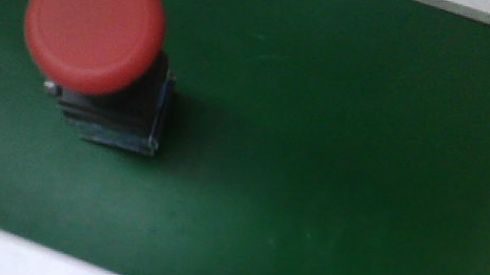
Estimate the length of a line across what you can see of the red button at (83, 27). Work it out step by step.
True span ≈ 3.7 cm
Edges: (24, 27), (164, 27)
Apparent span = 164 - 24 = 140 px
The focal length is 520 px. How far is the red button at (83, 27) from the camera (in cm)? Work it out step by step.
Distance from the camera = focal length · true span / apparent span = 520 · 3.7 / 140 = 13.7 cm
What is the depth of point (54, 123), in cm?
21.3
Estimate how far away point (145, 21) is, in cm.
13.7
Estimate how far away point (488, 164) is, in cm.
21.0
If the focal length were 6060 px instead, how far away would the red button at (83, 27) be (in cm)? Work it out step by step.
Distance from the camera = focal length · true span / apparent span = 6060 · 3.7 / 140 = 160.2 cm
